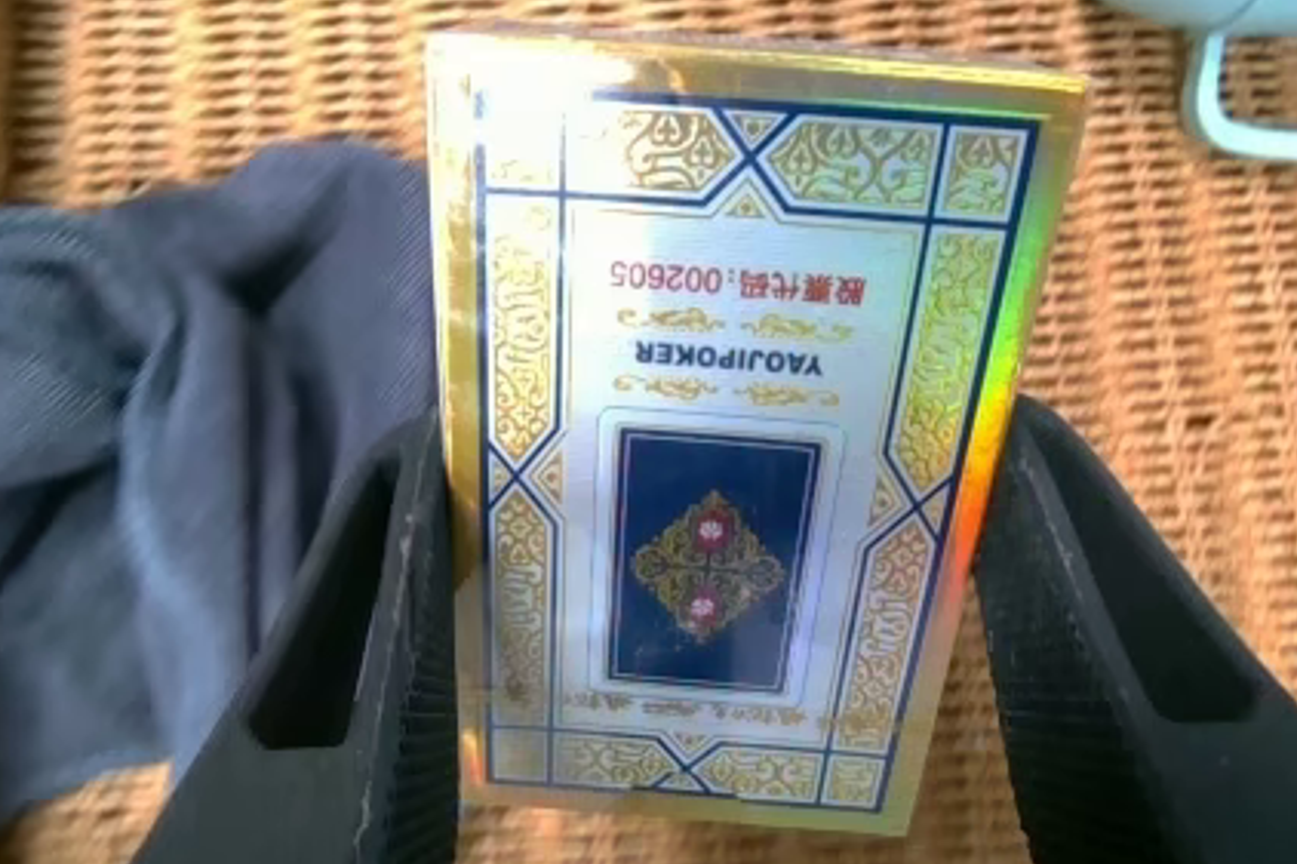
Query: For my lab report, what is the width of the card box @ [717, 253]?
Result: About 57 mm.
